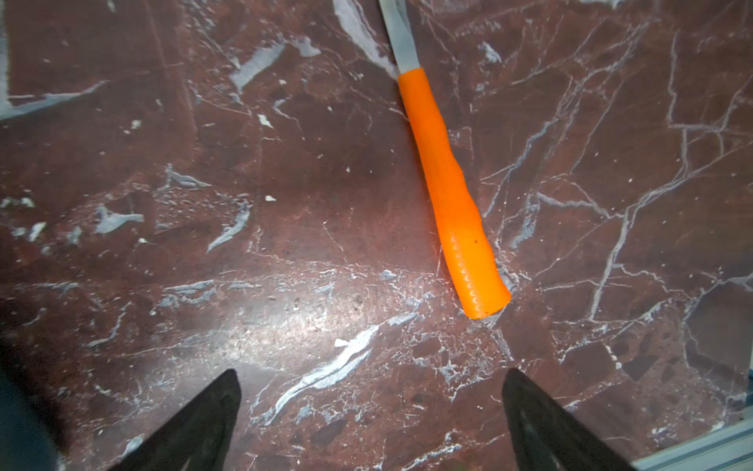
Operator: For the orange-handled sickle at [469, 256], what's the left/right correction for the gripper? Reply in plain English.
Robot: Roughly 5.8 cm to the right for the orange-handled sickle at [469, 256].
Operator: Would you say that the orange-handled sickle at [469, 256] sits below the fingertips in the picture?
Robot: No.
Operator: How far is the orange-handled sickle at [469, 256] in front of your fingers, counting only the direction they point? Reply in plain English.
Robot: Looks like 7.4 cm.
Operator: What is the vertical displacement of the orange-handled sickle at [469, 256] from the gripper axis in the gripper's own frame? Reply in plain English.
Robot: 0.5 cm up.
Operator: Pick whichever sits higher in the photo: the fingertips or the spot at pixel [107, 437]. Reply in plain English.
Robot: In the photo, the fingertips appear higher than the spot at pixel [107, 437].
